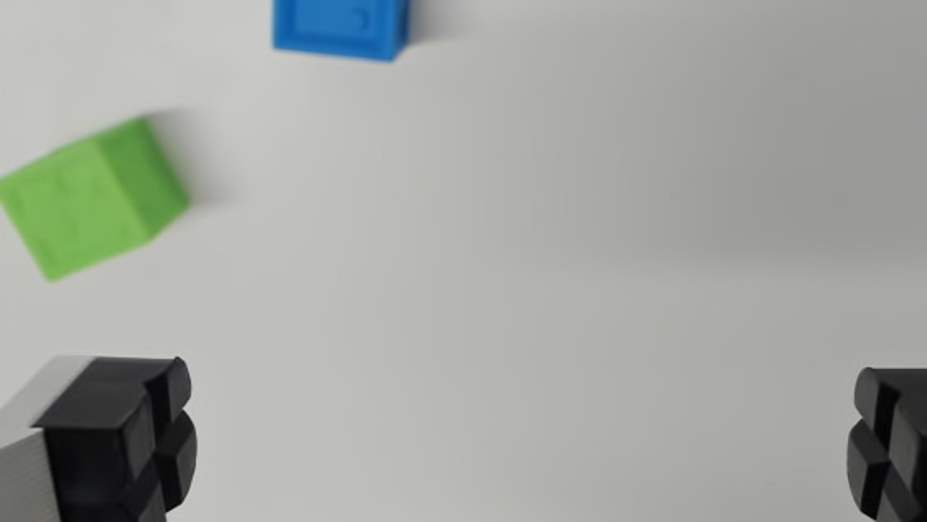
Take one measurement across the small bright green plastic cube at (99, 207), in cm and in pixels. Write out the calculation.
Actual size ~ 5.5 cm
Endpoints: (69, 145), (121, 253)
Apparent size = sqrt((121 - 69)**2 + (253 - 145)**2) = 120 px
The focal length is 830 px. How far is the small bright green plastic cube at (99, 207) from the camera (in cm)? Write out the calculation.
Depth = focal length * actual size / apparent size = 830 * 5.5 / 120 = 38.0 cm
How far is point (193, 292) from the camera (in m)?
0.46
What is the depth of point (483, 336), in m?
0.47
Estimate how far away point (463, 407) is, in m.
0.48
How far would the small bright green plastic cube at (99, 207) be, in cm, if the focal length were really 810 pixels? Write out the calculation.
Depth = focal length * actual size / apparent size = 810 * 5.5 / 120 = 37.1 cm
